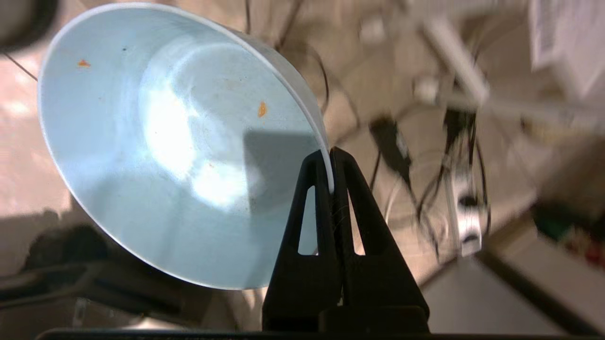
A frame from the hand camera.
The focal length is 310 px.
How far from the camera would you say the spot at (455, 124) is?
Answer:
It's 66.3 cm away.
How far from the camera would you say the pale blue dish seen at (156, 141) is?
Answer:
It's 16.7 cm away.
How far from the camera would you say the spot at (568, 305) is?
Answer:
It's 61.2 cm away.
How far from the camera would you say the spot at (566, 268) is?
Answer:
It's 68.8 cm away.
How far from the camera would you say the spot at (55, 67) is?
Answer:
It's 10.8 cm away.
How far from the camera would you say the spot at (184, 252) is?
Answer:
It's 15.8 cm away.
